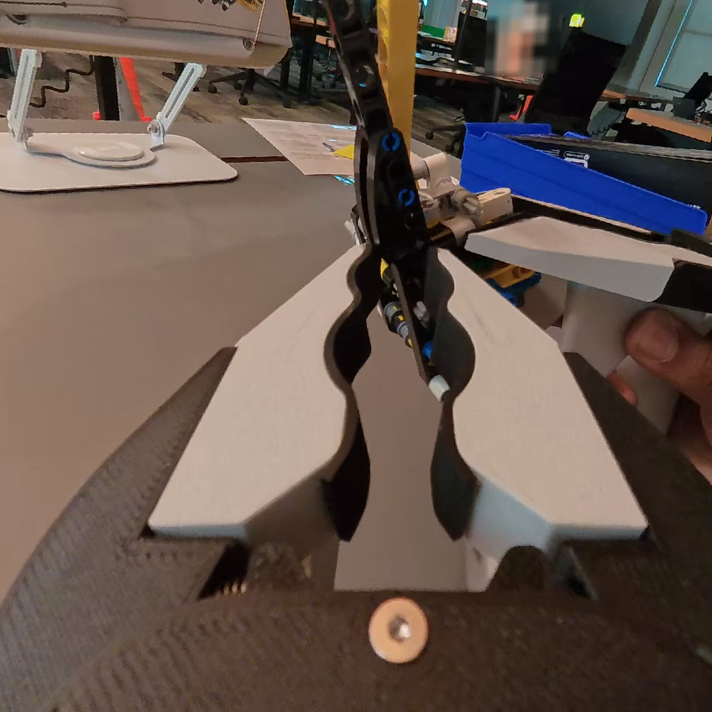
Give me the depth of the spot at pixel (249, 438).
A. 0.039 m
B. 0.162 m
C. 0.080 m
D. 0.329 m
C
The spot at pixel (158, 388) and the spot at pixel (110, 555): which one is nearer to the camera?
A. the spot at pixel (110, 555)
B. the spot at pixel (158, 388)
A
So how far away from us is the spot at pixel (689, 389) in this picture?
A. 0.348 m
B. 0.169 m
B
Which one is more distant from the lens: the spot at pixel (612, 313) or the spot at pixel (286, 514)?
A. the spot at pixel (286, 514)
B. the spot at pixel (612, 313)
B
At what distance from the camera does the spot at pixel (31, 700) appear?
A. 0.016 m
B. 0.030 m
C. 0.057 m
C
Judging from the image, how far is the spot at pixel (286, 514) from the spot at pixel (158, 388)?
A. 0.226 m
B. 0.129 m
A
